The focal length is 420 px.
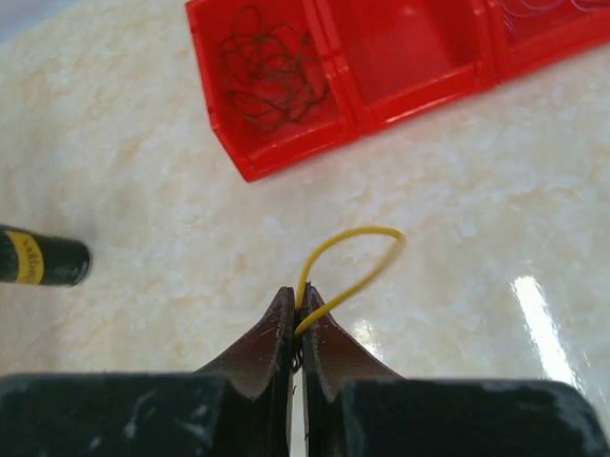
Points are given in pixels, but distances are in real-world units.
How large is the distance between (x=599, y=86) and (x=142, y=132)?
47.0 cm

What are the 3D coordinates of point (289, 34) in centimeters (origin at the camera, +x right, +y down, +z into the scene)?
(-1.7, -20.9, 44.8)

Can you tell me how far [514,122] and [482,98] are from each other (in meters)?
0.036

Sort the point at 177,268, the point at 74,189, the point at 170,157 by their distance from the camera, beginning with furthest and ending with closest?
the point at 74,189
the point at 170,157
the point at 177,268

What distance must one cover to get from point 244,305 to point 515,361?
24.9cm

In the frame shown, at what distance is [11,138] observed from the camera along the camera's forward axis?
570mm

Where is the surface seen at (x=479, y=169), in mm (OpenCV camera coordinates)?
(155, -53, 367)

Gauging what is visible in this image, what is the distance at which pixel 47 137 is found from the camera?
1.798ft

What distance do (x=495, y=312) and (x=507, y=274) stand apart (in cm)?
3.4

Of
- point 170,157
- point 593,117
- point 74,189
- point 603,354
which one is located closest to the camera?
point 603,354

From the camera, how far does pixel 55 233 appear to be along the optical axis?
1.683ft

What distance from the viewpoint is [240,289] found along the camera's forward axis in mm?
420

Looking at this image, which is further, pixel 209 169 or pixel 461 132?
pixel 209 169

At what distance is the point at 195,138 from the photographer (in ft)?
1.544

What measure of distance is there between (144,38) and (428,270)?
44.6 cm

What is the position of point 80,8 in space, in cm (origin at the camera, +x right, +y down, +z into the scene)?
(-30.7, -30.1, 57.1)

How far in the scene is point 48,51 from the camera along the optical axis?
1.892 feet

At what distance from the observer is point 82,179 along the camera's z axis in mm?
514

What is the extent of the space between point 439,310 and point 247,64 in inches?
12.78

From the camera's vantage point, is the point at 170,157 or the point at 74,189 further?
the point at 74,189

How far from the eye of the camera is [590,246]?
1.077 feet

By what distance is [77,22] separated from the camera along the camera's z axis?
0.567 m

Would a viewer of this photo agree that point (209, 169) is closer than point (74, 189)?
Yes
